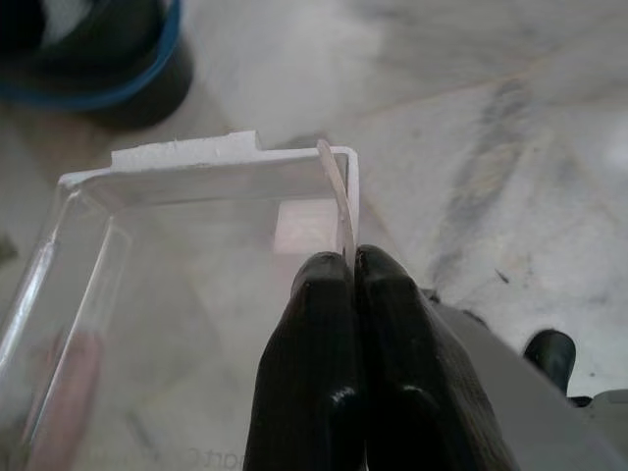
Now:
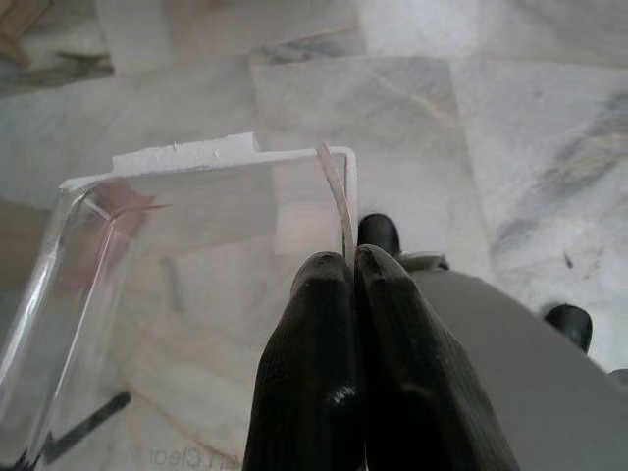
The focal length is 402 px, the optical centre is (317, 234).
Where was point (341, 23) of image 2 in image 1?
[219, 134]
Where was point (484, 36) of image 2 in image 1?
[350, 99]
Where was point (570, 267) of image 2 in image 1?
[507, 282]
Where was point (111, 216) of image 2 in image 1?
moved
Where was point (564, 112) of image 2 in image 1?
[447, 140]
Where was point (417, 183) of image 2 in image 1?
hidden
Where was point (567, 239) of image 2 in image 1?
[494, 257]
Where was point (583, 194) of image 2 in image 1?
[493, 210]
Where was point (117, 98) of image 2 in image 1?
hidden
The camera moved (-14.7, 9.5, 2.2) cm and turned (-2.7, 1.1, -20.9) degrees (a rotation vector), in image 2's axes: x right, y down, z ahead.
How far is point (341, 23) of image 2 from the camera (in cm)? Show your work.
Match in image 1: (219, 134)
Lens distortion: small
With the camera's turn undone = (219, 134) rotated by (2.7, -1.1, 20.9) degrees = (256, 83)
Shift in x = 256 − 341 = -85 px
Pixels from centre = 256 − 317 = -61 px
Depth = (focal length × move right − pixels from centre × move ahead) / shift = (402 × (-14.7) − (-61) × 2.2) / (-85) = (-5909.4 − (-134.2)) / (-85) = -5775.2 / (-85) = 67.9 cm
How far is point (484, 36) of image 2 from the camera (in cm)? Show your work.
Match in image 1: (350, 99)
Lens distortion: small
With the camera's turn undone = (350, 99) rotated by (2.7, -1.1, 20.9) degrees = (393, 98)
Shift in x = 393 − 484 = -91 px
Pixels from centre = 393 − 317 = 76 px
Depth = (focal length × move right − pixels from centre × move ahead) / shift = (402 × (-14.7) − 76 × 2.2) / (-91) = (-5909.4 − 167.2) / (-91) = -6076.6 / (-91) = 66.8 cm
